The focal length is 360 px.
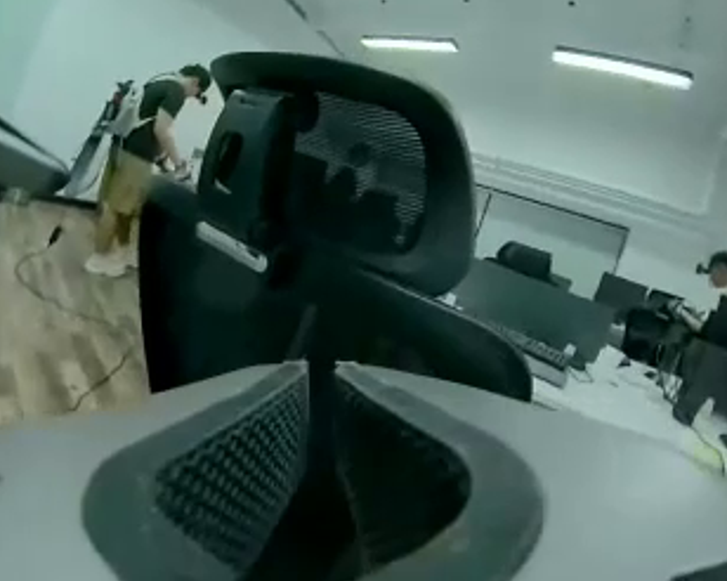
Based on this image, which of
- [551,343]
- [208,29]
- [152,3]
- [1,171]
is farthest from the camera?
[208,29]

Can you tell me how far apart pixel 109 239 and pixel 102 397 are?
1.519 metres

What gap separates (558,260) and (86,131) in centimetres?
554.5

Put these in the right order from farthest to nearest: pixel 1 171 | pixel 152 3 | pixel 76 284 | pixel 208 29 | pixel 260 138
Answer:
1. pixel 208 29
2. pixel 152 3
3. pixel 76 284
4. pixel 260 138
5. pixel 1 171

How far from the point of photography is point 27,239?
191.1 centimetres

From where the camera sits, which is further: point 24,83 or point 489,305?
point 24,83

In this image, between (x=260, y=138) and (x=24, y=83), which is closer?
(x=260, y=138)

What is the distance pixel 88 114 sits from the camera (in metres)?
2.552

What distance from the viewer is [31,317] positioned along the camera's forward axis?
1379 millimetres

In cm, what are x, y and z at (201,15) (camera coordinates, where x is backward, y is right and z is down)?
(-292.2, -180.1, -300.6)

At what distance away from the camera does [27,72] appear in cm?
191.5

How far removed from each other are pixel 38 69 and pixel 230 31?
7.342ft

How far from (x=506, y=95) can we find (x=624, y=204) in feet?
6.344

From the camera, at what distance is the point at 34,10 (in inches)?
65.57

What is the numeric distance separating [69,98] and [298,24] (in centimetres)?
322.8

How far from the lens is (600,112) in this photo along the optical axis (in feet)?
11.228

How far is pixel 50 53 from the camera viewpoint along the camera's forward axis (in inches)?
78.27

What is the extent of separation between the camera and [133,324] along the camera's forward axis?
1.836 meters

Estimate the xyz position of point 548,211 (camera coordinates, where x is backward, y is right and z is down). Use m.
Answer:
(-4.302, 2.385, -0.900)

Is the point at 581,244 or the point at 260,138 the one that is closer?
the point at 260,138

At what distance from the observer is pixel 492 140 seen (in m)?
4.156

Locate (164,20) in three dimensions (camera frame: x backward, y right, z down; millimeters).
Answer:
(-2639, -2094, -2740)

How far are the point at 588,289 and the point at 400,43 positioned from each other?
3.664m
